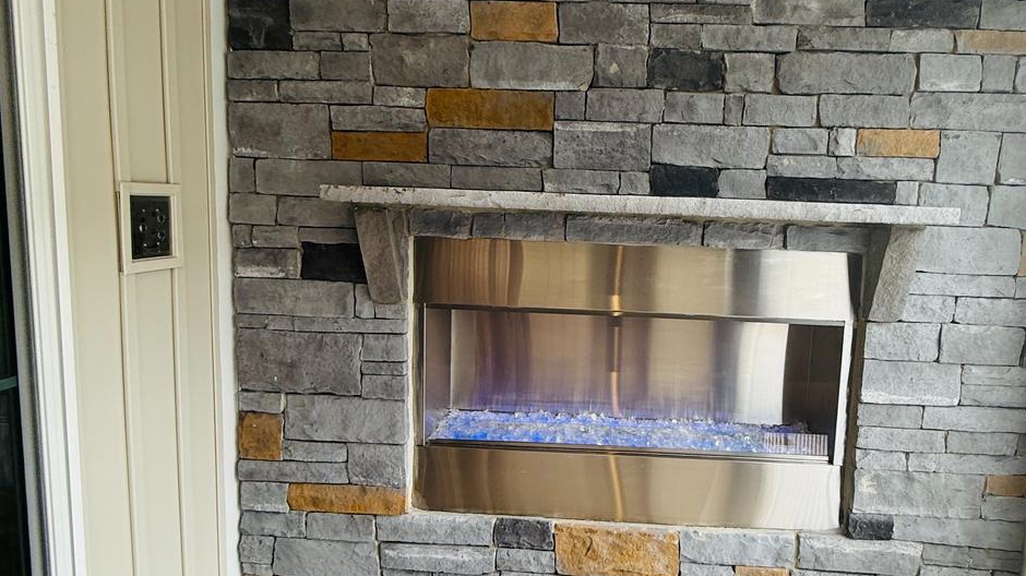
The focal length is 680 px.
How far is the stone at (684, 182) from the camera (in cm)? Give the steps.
Endpoints: (649, 180), (718, 181)
Real span ≈ 18.9 cm
Span in the image = √((718 - 649)² + (181 - 180)²) = 69 px
Depth = focal length × real span / span in the image = 680 × 18.9 / 69 = 186.3 cm
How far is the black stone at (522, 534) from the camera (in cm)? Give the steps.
Endpoints: (492, 532), (553, 536)
Real span ≈ 18.1 cm
Span in the image = √((553 - 492)² + (536 - 532)²) = 61 px
Depth = focal length × real span / span in the image = 680 × 18.1 / 61 = 201.8 cm
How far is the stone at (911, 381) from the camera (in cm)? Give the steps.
Endpoints: (860, 381), (961, 386)
Real span ≈ 28.5 cm
Span in the image = √((961 - 860)² + (386 - 381)²) = 101 px
Depth = focal length × real span / span in the image = 680 × 28.5 / 101 = 191.9 cm
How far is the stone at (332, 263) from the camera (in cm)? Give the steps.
Endpoints: (300, 262), (363, 264)
Real span ≈ 17.7 cm
Span in the image = √((363 - 300)² + (264 - 262)²) = 63 px
Depth = focal length × real span / span in the image = 680 × 17.7 / 63 = 191.0 cm
